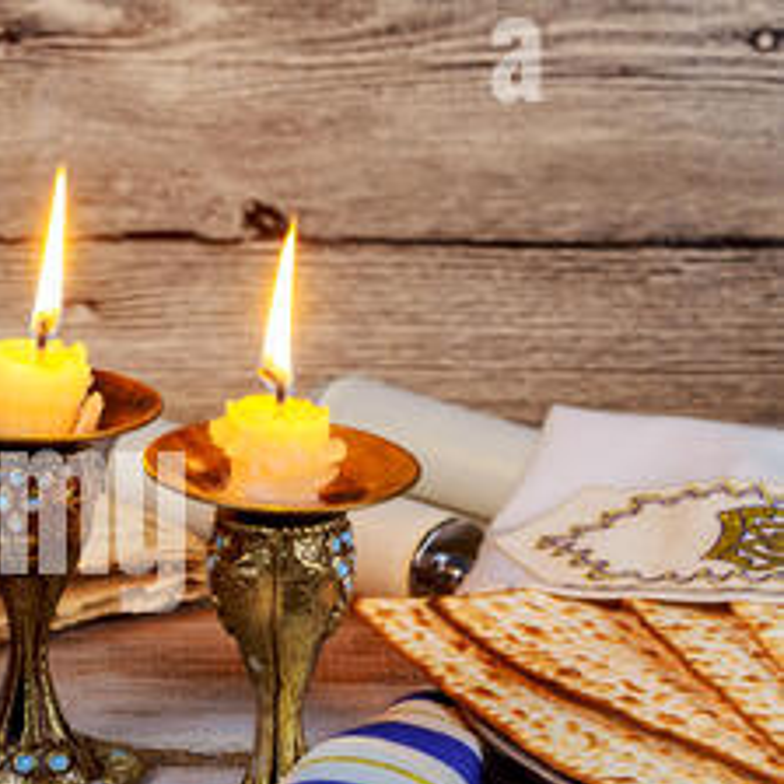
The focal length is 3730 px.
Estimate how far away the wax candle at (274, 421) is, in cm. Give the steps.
Opposite edges: (288, 223), (338, 470)
Actual span ≈ 5.9 cm
Apparent span = √((338 - 288)² + (470 - 223)²) = 252 px
Distance = focal length · actual span / apparent span = 3730 · 5.9 / 252 = 87.3 cm
